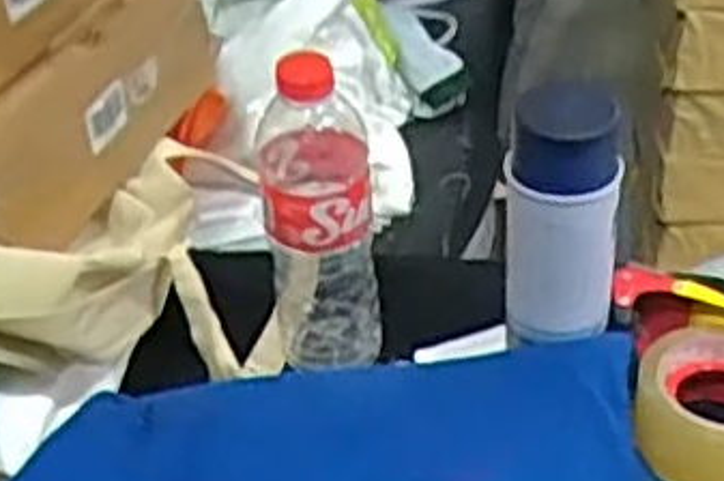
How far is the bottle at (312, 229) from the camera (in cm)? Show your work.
Edges: (300, 50), (336, 368)
Physical size ≈ 19.4 cm
Apparent size = √((336 - 300)² + (368 - 50)²) = 320 px
Focal length ≈ 1290 px
Distance = focal length × physical size / apparent size = 1290 × 19.4 / 320 = 78.2 cm
